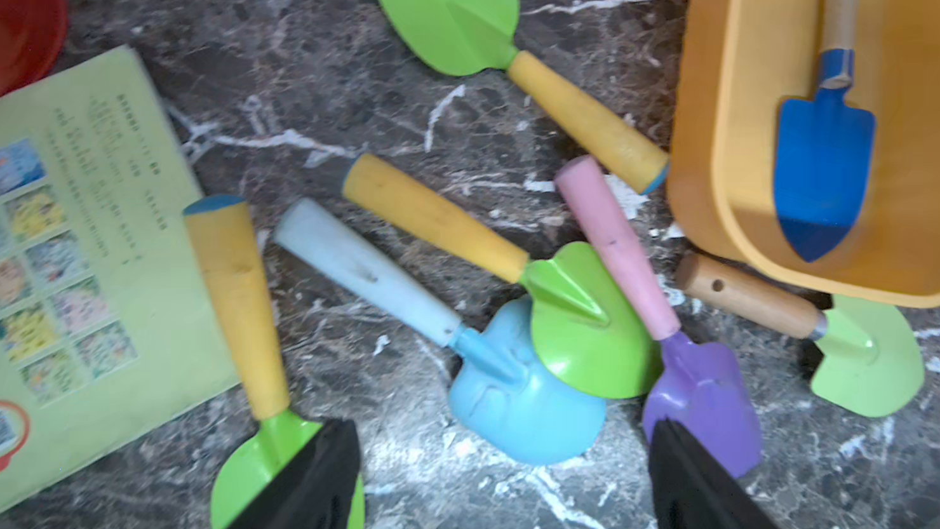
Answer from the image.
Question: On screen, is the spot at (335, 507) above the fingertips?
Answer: no

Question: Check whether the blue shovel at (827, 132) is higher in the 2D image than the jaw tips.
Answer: yes

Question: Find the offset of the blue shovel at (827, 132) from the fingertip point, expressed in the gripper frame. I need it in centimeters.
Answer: right: 20.6 cm / up: 0.3 cm / forward: 19.5 cm

